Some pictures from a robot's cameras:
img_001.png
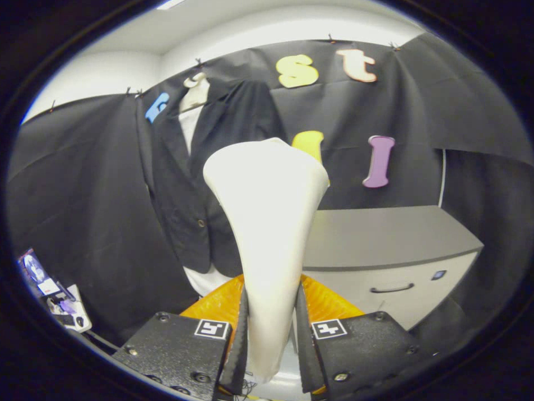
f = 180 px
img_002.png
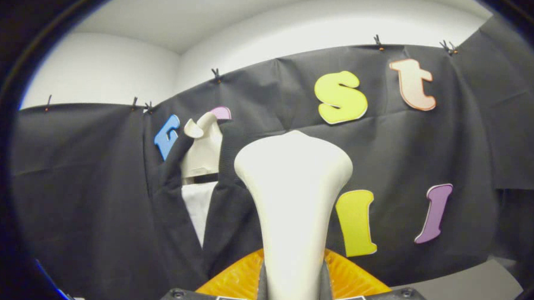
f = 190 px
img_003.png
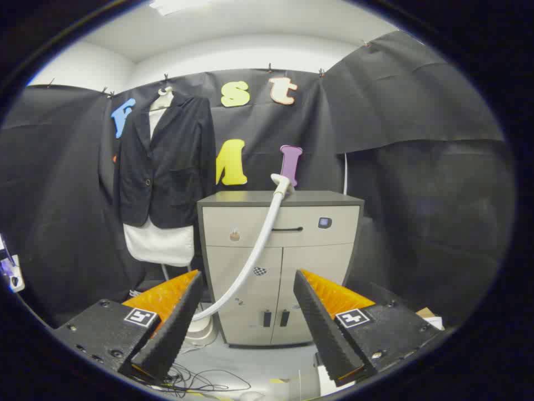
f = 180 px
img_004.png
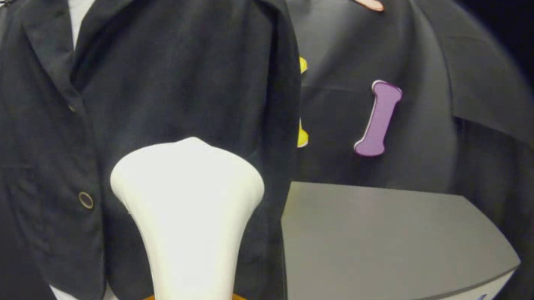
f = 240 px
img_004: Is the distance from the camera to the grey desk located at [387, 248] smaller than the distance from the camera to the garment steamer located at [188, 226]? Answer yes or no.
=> No.
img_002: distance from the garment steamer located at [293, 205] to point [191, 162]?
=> 11.2 inches.
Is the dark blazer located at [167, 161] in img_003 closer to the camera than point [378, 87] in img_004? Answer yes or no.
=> Yes.
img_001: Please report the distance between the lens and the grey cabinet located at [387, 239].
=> 10.9 inches.
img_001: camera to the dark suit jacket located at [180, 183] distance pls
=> 14.3 inches.
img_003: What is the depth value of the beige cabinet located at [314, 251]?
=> 21.7 inches.
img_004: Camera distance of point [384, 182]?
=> 31.3 inches.
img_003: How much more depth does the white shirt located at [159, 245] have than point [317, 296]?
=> 19.8 inches.
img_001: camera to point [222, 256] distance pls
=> 14.8 inches.
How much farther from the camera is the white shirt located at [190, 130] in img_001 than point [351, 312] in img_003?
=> 10.3 inches.
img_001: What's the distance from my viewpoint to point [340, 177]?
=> 27.3 inches.
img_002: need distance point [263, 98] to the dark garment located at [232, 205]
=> 25.3 inches.
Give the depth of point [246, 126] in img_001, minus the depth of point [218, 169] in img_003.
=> -29.1 inches.
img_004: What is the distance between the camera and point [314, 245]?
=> 10.3 inches.
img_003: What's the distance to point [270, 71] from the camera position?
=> 39.1 inches.
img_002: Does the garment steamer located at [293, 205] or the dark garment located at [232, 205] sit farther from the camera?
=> The dark garment.
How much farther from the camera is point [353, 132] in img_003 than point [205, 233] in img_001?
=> 17.3 inches.
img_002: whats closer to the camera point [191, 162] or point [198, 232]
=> Point [198, 232].
